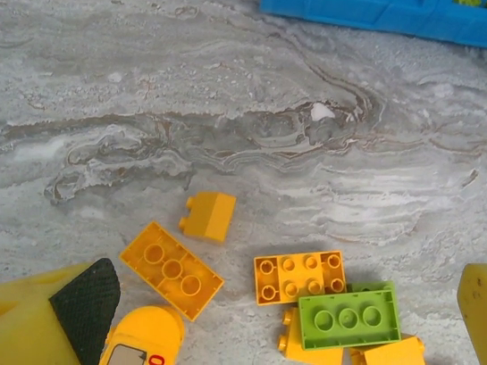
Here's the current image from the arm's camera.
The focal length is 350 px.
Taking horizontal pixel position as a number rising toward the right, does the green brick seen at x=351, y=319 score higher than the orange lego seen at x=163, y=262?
yes

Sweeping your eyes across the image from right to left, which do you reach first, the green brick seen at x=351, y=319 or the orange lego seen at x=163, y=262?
the green brick

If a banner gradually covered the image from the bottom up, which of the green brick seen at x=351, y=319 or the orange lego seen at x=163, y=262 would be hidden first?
the green brick

